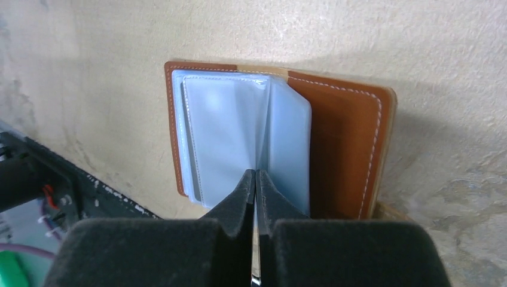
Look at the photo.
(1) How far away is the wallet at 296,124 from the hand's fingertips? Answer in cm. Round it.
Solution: The fingertips are 4 cm from the wallet at 296,124.
